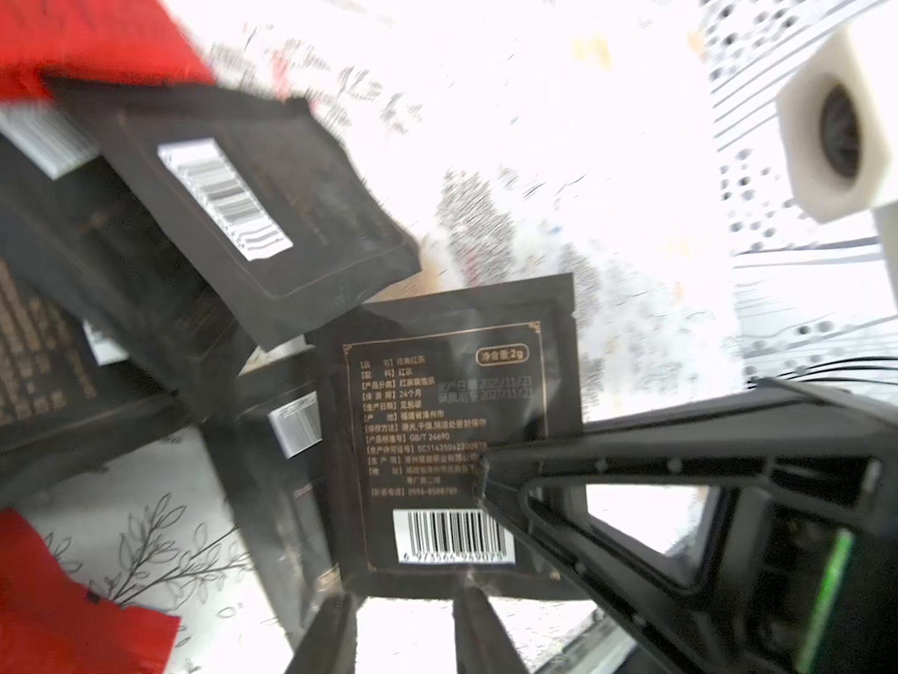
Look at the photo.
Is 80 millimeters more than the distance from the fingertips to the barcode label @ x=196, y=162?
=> No
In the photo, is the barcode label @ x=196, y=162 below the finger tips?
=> No
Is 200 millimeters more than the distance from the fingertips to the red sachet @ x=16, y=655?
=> Yes
